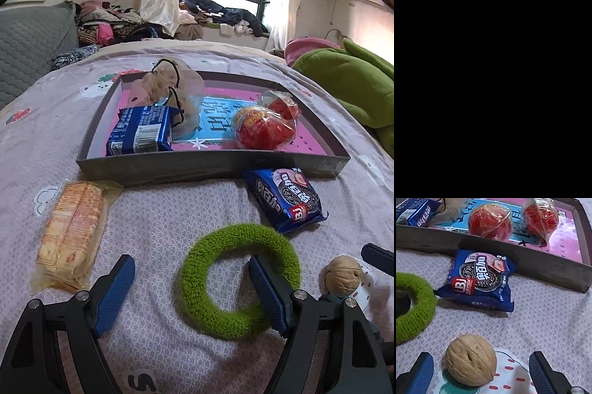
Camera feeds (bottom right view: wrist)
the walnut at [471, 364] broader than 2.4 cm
yep
